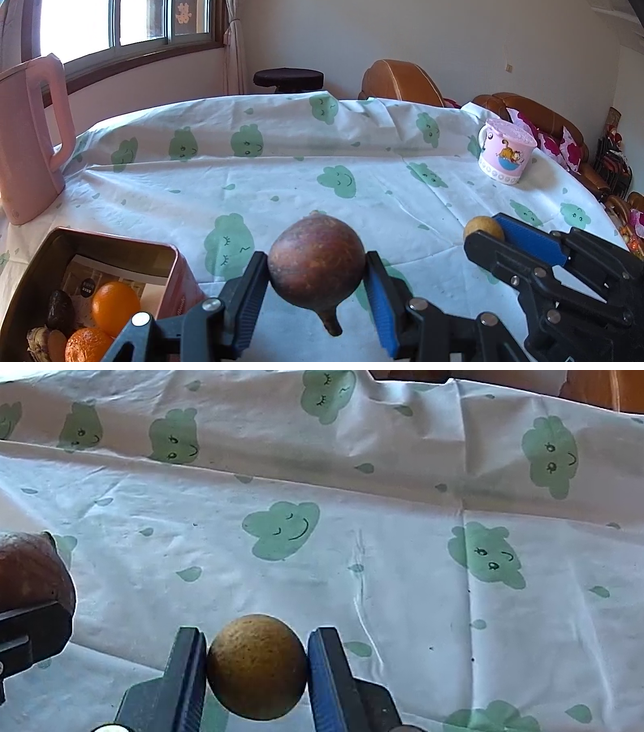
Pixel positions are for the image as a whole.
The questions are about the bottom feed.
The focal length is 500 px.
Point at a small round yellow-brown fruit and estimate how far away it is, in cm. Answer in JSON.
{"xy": [256, 665], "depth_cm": 11.1}
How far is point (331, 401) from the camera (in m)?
0.368
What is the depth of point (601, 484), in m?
0.293
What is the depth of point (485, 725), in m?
0.167
